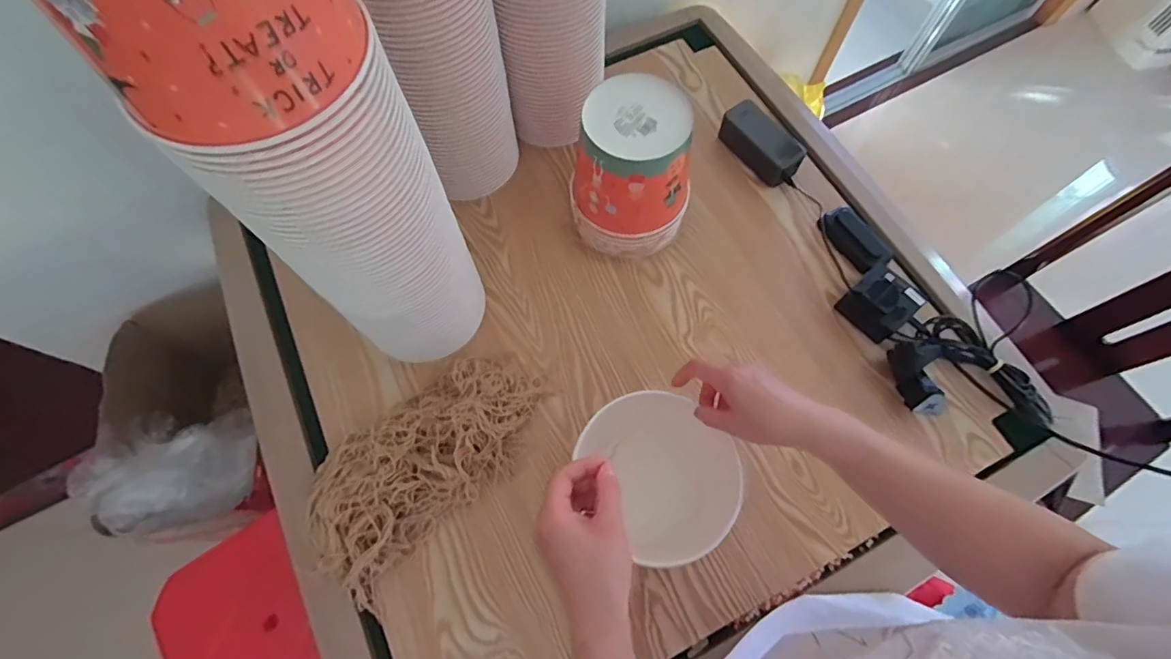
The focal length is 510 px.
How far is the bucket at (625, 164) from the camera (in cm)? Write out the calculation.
Edge pixels: (634, 72), (623, 256)
Actual span ~ 24.4 cm
Apparent span = sqrt((634 - 623)**2 + (256 - 72)**2) = 184 px
Distance = focal length * actual span / apparent span = 510 * 24.4 / 184 = 67.6 cm
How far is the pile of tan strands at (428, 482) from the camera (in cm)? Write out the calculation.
Edge pixels: (518, 361), (320, 562)
Actual span ~ 33.2 cm
Apparent span = sqrt((518 - 320)**2 + (562 - 361)**2) = 282 px
Distance = focal length * actual span / apparent span = 510 * 33.2 / 282 = 60.0 cm
